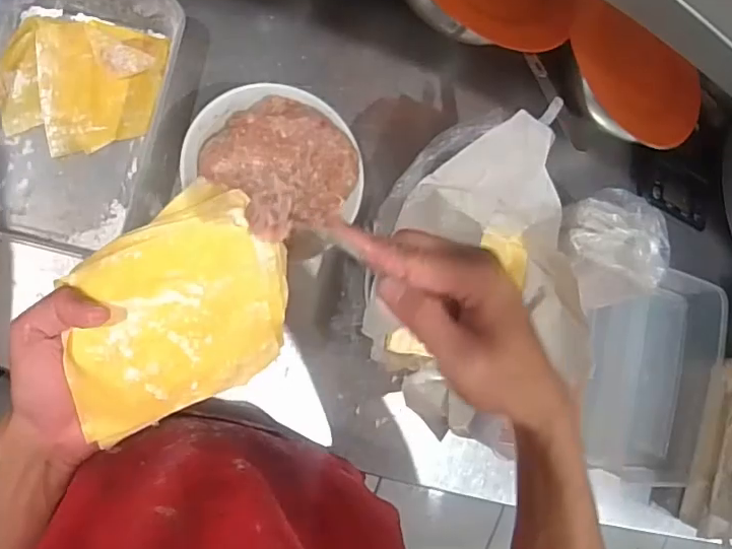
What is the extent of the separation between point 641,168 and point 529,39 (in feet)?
0.88

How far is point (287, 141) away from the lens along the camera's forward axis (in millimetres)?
506

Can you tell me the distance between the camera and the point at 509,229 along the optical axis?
560 millimetres

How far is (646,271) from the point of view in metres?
0.53

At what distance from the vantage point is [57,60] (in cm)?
48.6

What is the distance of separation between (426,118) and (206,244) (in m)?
0.35

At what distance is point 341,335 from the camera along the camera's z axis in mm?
576

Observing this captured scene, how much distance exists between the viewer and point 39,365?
0.981 ft

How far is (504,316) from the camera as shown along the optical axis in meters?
0.31

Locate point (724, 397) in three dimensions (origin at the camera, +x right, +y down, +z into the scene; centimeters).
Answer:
(48.7, 14.5, 71.6)

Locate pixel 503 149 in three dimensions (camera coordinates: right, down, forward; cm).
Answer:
(11.9, -10.2, 51.1)

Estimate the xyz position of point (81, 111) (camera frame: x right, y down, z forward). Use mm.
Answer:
(-241, -147, 493)

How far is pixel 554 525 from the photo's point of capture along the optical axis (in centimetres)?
35.4

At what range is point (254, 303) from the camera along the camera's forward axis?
351 millimetres
